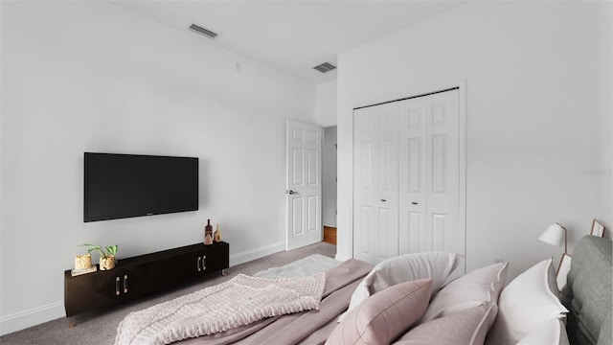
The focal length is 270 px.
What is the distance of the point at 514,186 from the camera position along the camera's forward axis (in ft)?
8.05

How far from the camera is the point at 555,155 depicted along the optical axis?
225 cm

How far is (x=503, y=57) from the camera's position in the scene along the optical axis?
8.22 feet

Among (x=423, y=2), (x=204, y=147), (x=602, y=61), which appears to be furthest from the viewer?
(x=204, y=147)

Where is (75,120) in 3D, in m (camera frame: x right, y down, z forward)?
(-2.20, -0.50, 2.58)

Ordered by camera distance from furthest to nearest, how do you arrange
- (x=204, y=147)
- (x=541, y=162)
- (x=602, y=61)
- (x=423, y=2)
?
1. (x=204, y=147)
2. (x=423, y=2)
3. (x=541, y=162)
4. (x=602, y=61)

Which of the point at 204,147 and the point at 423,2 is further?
the point at 204,147

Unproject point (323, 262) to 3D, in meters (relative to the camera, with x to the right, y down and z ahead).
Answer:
(0.13, 0.71, 2.15)

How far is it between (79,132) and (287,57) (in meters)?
2.68

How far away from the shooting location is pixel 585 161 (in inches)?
83.2

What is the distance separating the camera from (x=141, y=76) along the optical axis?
9.89 ft

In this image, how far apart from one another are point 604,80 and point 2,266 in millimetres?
4813

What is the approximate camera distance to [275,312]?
1.32 metres

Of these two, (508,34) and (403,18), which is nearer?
(508,34)

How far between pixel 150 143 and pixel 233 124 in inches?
43.6

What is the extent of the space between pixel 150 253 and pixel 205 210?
0.78 meters

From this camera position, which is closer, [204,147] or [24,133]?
[24,133]

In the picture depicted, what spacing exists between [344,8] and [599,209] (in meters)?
2.75

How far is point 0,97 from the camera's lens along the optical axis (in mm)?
2234

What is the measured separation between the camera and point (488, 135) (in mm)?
2598

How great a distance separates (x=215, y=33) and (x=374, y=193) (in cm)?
280

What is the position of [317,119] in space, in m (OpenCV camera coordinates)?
(0.20, -0.98, 5.02)

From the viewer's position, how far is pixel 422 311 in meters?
1.07
